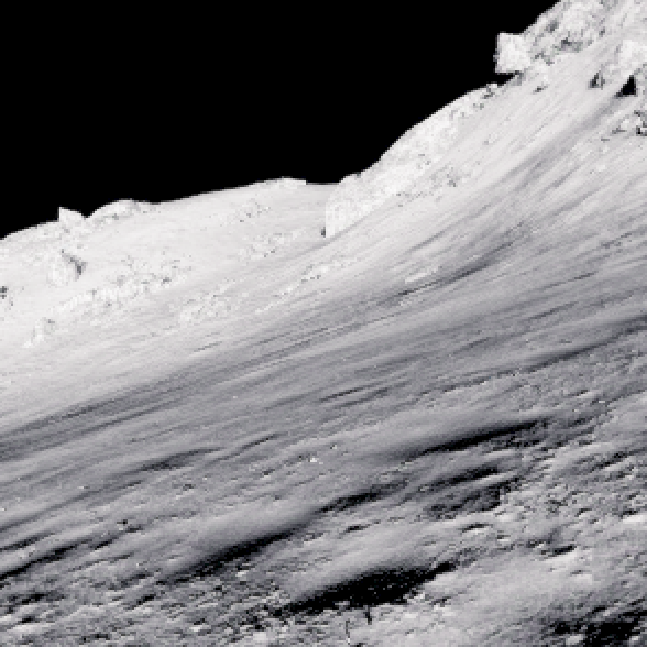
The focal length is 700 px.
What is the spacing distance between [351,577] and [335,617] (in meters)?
0.34

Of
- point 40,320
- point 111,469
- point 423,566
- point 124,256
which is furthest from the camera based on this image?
point 124,256

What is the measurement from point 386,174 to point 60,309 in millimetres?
26089

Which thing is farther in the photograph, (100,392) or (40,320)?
(40,320)

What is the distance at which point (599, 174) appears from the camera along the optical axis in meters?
27.7

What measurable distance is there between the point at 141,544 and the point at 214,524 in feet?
1.70

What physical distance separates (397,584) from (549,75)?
1956 inches

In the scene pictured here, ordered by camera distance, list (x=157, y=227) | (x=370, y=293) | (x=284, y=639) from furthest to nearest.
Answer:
(x=157, y=227) → (x=370, y=293) → (x=284, y=639)

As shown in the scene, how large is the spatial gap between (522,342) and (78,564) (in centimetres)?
575

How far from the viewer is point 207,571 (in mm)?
3771

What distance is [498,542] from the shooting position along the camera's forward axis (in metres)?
3.08

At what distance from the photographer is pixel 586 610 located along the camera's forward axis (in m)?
2.38

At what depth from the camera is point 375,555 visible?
3.32 m

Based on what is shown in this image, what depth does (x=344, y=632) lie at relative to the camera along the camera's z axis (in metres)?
2.69

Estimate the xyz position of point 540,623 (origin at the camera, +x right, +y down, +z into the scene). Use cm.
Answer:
(69, 97, 238)

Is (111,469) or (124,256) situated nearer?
(111,469)

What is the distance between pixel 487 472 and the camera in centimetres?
401

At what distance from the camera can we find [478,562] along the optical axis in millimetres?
2946

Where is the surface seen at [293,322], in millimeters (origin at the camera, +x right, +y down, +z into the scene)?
(-1398, -85, 30647)

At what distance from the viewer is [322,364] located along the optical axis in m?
14.0

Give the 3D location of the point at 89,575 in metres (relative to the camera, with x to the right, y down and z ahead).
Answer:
(-1.46, 1.55, 4.31)

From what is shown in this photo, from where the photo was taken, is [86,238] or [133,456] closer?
[133,456]

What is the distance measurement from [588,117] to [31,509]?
115 ft
